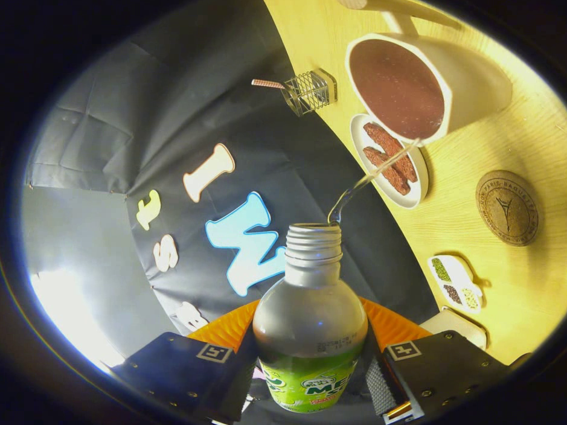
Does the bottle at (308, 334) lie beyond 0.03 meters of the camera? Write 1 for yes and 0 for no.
1
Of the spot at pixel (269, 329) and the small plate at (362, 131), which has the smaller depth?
The spot at pixel (269, 329).
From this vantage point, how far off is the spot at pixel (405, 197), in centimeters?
Estimated at 31.5 centimeters.
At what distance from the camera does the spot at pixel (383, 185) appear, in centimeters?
Around 38.4 centimeters.
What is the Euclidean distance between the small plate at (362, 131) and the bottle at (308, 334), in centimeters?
Around 38.3 centimeters.
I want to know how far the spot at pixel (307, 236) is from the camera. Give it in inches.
Around 3.7 inches.
